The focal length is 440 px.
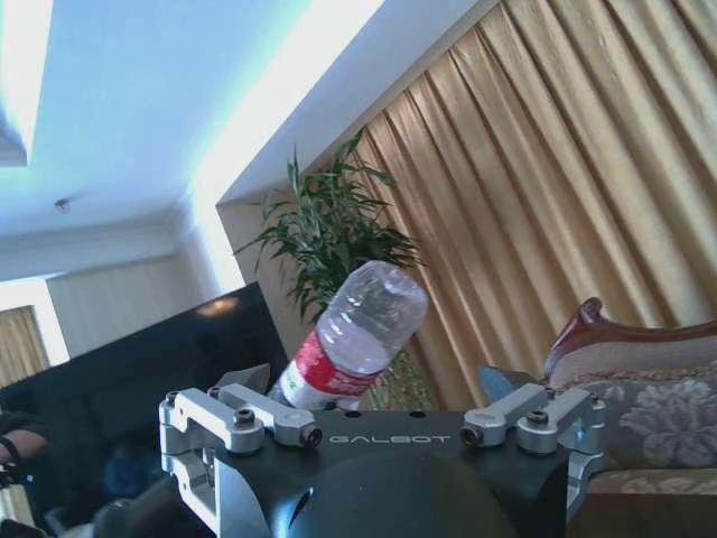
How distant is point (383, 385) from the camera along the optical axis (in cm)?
212.4

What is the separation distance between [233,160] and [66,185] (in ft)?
2.978

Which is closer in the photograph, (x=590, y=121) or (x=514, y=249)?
(x=590, y=121)

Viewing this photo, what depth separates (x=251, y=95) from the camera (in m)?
2.362

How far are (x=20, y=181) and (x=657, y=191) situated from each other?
299.0 cm

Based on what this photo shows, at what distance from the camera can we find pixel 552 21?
201.3 centimetres

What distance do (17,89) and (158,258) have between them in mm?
1669

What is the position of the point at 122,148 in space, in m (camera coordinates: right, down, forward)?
(-1.221, -0.651, 2.301)

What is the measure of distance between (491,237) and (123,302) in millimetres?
2436

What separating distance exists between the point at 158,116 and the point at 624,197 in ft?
7.373

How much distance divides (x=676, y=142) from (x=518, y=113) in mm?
703

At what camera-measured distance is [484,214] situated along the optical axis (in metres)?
2.444

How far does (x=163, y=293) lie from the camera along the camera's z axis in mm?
3250

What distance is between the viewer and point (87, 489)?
205.1cm

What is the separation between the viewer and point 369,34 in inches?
73.21

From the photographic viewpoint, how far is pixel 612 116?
6.294ft

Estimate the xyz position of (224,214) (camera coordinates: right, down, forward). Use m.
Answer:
(-0.861, -0.380, 2.923)

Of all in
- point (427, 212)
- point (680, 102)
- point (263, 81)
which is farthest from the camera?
point (427, 212)

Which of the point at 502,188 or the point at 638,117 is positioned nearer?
the point at 638,117

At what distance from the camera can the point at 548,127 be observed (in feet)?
6.947

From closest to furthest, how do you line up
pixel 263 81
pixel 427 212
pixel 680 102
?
pixel 680 102
pixel 263 81
pixel 427 212

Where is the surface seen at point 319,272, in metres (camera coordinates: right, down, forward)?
(-0.172, 0.007, 2.239)

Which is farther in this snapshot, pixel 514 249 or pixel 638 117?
pixel 514 249
